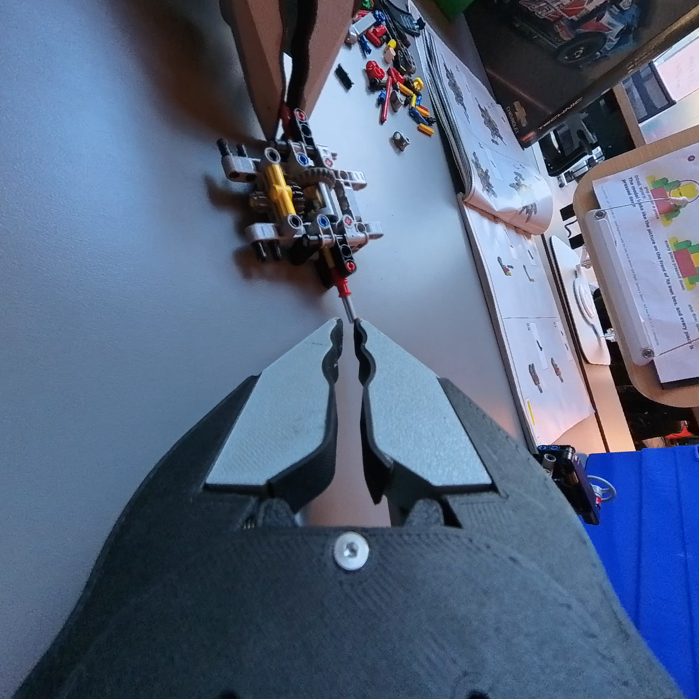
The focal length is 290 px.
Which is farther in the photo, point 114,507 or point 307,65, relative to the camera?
point 307,65

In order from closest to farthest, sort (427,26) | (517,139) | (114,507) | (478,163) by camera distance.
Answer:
1. (114,507)
2. (478,163)
3. (427,26)
4. (517,139)

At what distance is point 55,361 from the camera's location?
0.306 ft

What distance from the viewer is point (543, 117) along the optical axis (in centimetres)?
46.0

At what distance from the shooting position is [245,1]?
0.12 m

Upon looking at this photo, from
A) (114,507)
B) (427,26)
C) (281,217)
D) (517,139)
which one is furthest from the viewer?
(517,139)

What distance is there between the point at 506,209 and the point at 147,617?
0.41 metres

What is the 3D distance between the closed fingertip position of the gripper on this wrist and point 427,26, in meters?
0.45

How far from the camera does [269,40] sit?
0.13 m

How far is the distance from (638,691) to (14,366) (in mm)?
151

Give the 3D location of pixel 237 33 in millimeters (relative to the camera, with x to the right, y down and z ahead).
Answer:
(-50, -142, 132)

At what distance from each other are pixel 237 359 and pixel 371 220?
142 mm

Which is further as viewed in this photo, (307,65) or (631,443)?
(631,443)

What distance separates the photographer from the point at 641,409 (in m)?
1.47

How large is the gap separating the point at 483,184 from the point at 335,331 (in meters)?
0.31

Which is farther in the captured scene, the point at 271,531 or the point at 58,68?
the point at 58,68

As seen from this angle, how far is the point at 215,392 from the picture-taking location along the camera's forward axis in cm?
12.0

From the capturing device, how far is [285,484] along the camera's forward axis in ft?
0.21

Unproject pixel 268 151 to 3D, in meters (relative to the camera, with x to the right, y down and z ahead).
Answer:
(-0.037, -0.092, 0.136)

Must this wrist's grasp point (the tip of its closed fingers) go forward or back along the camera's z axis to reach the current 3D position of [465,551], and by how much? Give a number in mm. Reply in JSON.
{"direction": "back", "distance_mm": 103}

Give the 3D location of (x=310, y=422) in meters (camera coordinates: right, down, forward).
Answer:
(-0.011, 0.020, 0.079)

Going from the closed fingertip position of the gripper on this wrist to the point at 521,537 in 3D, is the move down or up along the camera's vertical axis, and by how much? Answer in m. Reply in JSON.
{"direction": "down", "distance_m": 0.050}

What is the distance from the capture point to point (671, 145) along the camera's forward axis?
376 mm

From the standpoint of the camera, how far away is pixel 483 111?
1.377 feet

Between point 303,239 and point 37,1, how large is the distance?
0.432 feet

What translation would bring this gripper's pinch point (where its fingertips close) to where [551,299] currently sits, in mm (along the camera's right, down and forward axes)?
(276, -54, 249)

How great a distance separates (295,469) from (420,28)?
499mm
